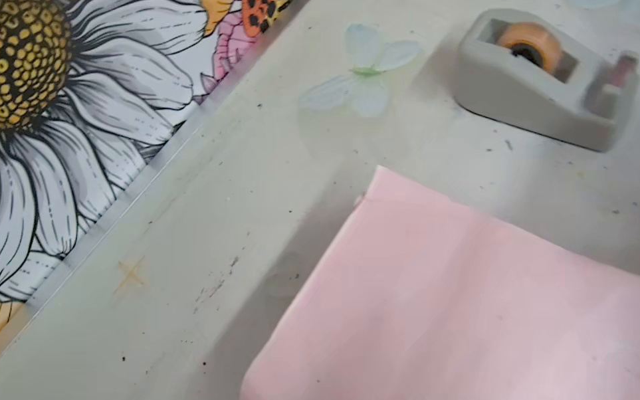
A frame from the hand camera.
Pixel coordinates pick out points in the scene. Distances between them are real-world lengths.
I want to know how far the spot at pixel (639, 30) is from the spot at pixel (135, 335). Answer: about 440 millimeters
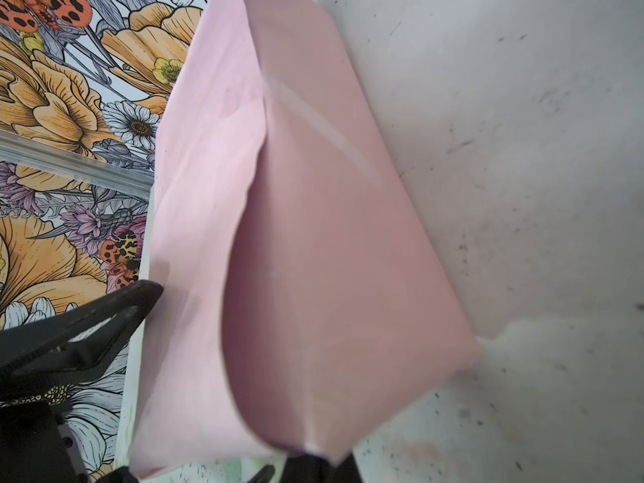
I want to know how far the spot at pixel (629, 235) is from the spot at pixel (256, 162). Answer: about 107 millimeters
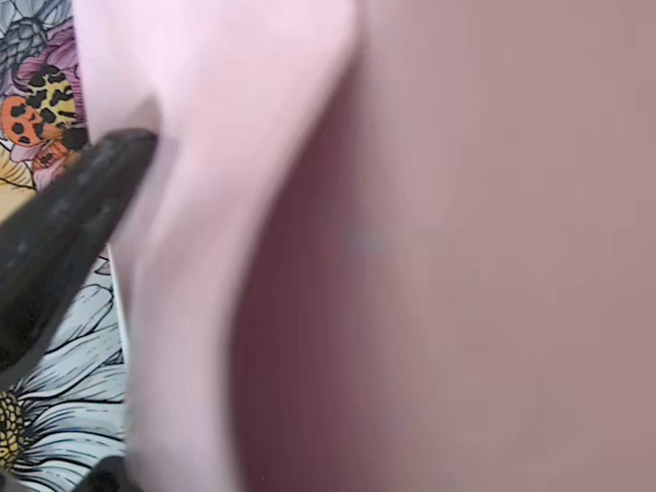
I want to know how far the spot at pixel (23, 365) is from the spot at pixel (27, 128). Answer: about 653 millimeters
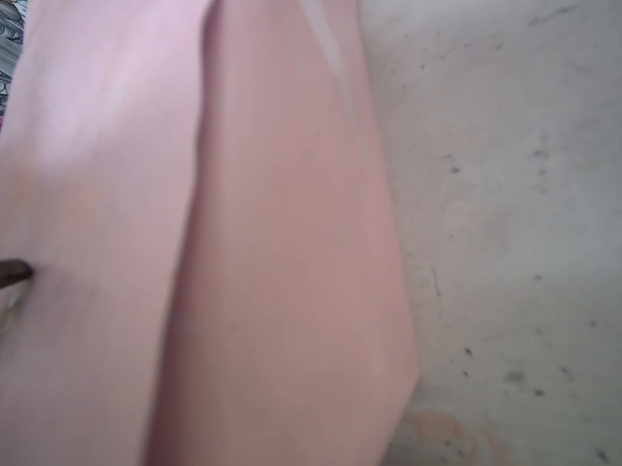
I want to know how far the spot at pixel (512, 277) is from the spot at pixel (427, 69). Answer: about 72 millimeters
